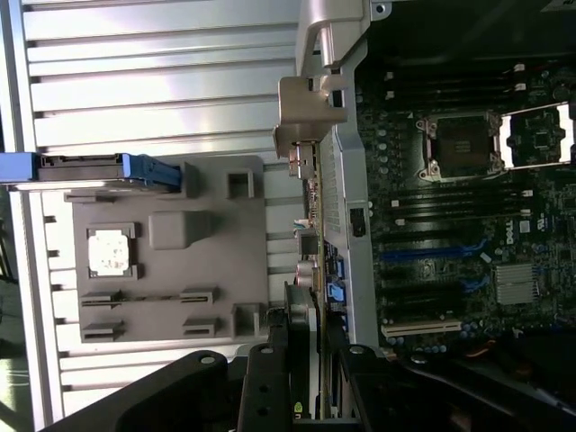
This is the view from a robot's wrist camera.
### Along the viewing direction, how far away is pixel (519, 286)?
about 393mm

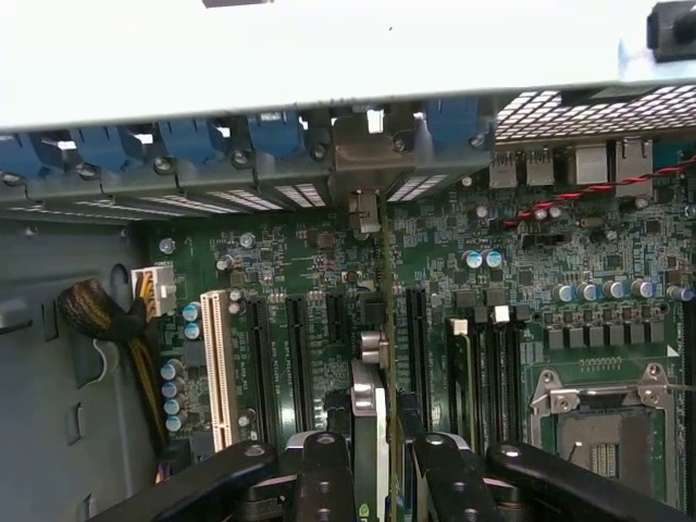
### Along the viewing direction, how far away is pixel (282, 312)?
about 221mm

